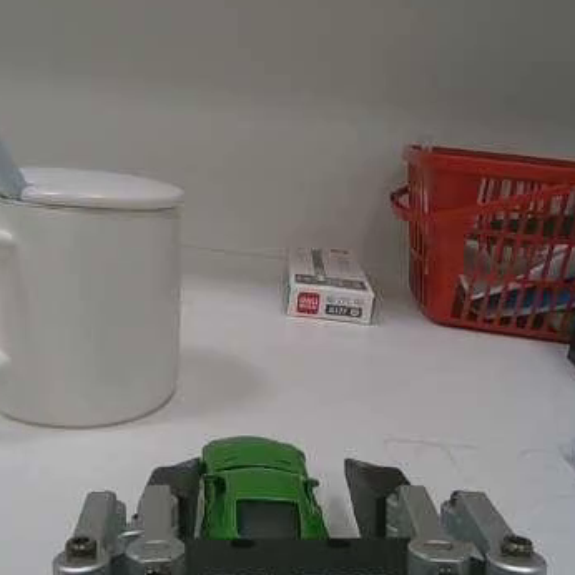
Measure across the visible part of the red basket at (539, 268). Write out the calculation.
Actual size ≈ 12.0 cm
Opposite edges: (530, 338), (553, 160)
Size in the image = sqrt((553 - 530)^2 + (338 - 160)^2) = 179 px
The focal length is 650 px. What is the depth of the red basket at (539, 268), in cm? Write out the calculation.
Depth = focal length * actual size / size in the image = 650 * 12.0 / 179 = 43.6 cm
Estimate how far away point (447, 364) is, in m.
0.38
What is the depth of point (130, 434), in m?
0.27
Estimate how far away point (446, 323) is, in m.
0.45
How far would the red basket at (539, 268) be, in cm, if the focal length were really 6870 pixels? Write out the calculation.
Depth = focal length * actual size / size in the image = 6870 * 12.0 / 179 = 460.6 cm
